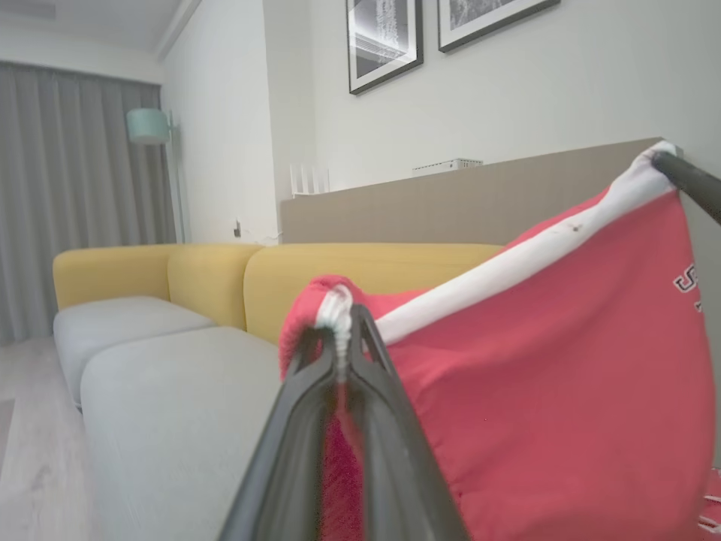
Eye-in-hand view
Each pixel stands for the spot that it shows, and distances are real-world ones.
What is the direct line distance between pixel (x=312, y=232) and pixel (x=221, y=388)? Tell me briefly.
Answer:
Estimated: 0.96m.
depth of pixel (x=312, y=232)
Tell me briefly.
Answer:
1.67m from the camera.
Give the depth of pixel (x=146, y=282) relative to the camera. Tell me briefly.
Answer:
2.40m, roughly.
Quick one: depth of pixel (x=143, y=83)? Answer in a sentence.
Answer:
It's roughly 3.10m from the lens.
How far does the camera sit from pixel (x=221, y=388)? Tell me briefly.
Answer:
Around 0.83m.
